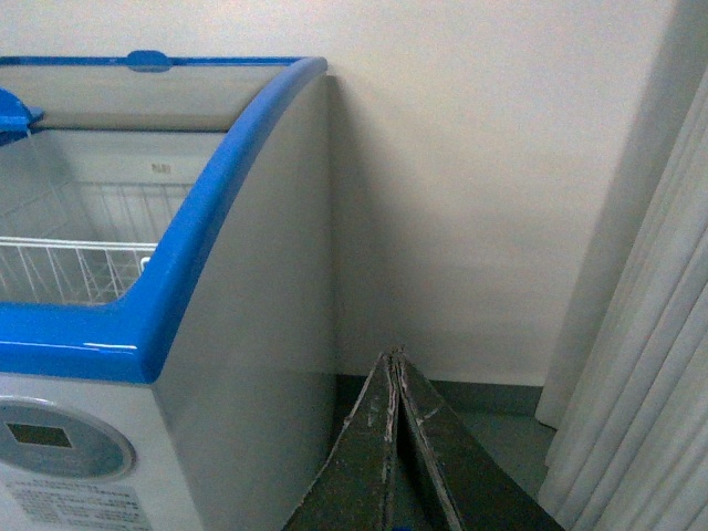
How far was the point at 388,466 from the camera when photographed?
67mm

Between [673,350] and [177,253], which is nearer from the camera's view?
[177,253]

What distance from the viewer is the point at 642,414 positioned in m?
0.600

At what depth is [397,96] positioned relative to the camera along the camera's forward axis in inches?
26.68

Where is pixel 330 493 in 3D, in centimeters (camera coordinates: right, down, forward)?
(-0.3, 3.1, 6.2)

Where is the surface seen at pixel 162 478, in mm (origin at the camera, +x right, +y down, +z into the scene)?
(-120, 130, 273)

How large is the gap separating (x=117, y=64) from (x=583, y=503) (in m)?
1.071

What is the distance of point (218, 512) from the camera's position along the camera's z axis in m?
0.326

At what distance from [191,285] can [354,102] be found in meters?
0.515

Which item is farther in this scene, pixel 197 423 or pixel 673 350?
pixel 673 350

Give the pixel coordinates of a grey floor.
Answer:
[487,444]

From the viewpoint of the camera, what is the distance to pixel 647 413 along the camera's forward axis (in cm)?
59.4

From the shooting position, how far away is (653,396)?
0.577m

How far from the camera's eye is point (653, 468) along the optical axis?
58.2cm

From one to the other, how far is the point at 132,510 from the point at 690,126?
67.7 cm

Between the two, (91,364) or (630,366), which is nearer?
(91,364)

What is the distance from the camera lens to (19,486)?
0.295 m

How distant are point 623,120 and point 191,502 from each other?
29.09 inches
